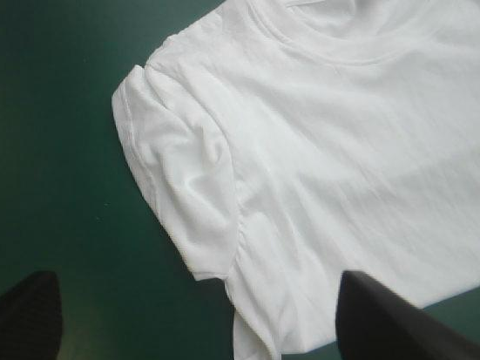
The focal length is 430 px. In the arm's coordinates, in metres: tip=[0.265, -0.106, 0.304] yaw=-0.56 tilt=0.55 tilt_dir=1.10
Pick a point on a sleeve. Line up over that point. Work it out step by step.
Sleeve: at (185, 183)
Spot straight below the gripper: (216, 280)
Gap right in the image ≈ -0.020 m
Gap up in the image ≈ 0.073 m
Image right, in the arm's axes = (cos(yaw), sin(yaw)) = (cos(-0.56), sin(-0.56)) = (0.847, -0.531)
Image up, in the arm's axes = (-sin(yaw), cos(yaw)) = (0.531, 0.847)
Move = gap right * image right + gap up * image up = -0.020 * (0.847, -0.531) + 0.073 * (0.531, 0.847) = (0.022, 0.072) m
Target = tip + move = (0.265, -0.106) + (0.022, 0.072) = (0.287, -0.034) m
Length of the move = sqrt(0.022^2 + 0.072^2) = 0.075 m
Lined up already (within 0.02 m)? 0.075 >= 0.02, so no
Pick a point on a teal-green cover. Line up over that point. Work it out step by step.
Teal-green cover: at (28, 174)
Spot straight below the gripper: (216, 280)
Gap right in the image ≈ -0.157 m
Gap up in the image ≈ 0.093 m
Image right, in the arm's axes = (cos(yaw), sin(yaw)) = (cos(-0.56), sin(-0.56)) = (0.847, -0.531)
Image up, in the arm's axes = (-sin(yaw), cos(yaw)) = (0.531, 0.847)
Move = gap right * image right + gap up * image up = -0.157 * (0.847, -0.531) + 0.093 * (0.531, 0.847) = (-0.084, 0.162) m
Target = tip + move = (0.265, -0.106) + (-0.084, 0.162) = (0.181, 0.056) m
Length of the move = sqrt((-0.084)^2 + 0.162^2) = 0.182 m
Lined up already (within 0.02 m)? 0.182 >= 0.02, so no
